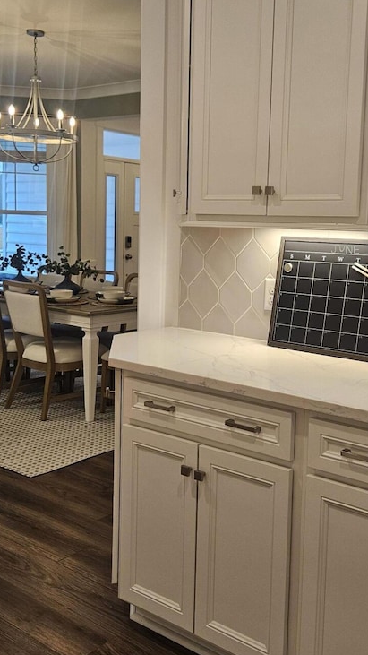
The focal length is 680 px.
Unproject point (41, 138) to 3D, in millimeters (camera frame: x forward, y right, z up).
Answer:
(5985, -1243, 1656)

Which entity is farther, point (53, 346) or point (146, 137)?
point (53, 346)

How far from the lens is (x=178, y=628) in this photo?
228cm

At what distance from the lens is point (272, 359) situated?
225 cm

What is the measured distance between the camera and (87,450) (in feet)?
14.0

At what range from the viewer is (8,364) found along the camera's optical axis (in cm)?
580

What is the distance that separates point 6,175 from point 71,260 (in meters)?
1.21

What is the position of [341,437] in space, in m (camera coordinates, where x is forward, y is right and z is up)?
(1.76, 0.41, -0.29)

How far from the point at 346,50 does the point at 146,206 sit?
3.62 ft

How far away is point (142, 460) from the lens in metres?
2.25

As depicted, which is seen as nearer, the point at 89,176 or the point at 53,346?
the point at 53,346

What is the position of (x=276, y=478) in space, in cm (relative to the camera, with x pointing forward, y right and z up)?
(191, 26, -42)

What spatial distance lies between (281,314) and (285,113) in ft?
2.37

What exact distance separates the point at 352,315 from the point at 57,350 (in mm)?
3113

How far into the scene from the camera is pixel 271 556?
1.95 m

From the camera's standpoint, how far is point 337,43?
1975 mm

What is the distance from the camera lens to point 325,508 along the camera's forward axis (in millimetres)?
1819

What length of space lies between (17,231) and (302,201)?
6.39 metres

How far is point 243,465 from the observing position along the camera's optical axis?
198 cm

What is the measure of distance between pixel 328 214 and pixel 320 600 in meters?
1.11

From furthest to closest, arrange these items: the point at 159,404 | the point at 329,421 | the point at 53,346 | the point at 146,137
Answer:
1. the point at 53,346
2. the point at 146,137
3. the point at 159,404
4. the point at 329,421

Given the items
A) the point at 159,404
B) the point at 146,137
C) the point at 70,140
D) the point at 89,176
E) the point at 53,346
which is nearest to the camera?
the point at 159,404

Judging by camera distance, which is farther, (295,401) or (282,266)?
(282,266)
